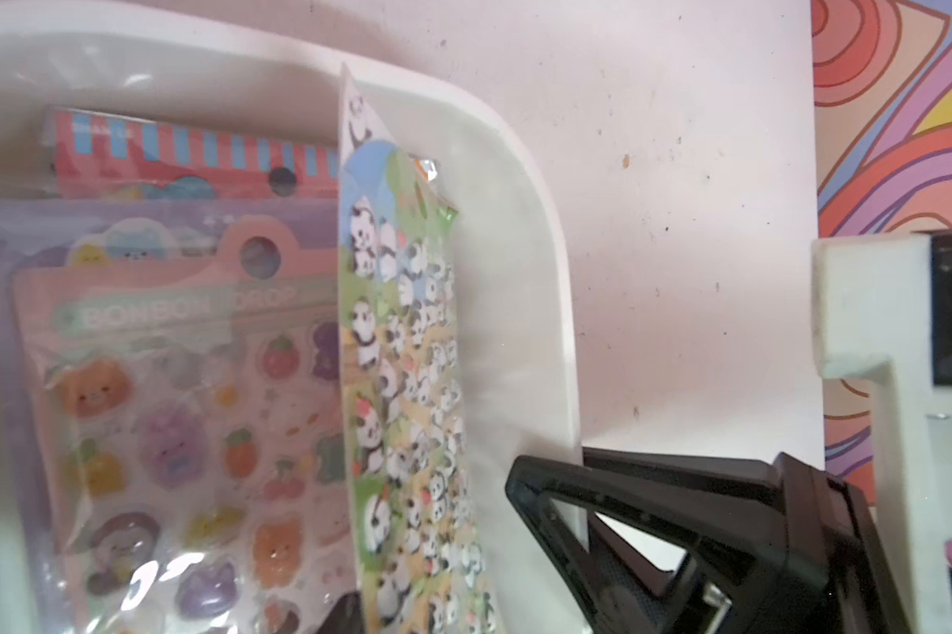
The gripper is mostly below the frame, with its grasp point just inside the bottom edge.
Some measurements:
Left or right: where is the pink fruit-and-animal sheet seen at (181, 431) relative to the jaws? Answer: Left.
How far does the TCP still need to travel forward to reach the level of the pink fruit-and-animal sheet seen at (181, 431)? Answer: About 3.4 cm.
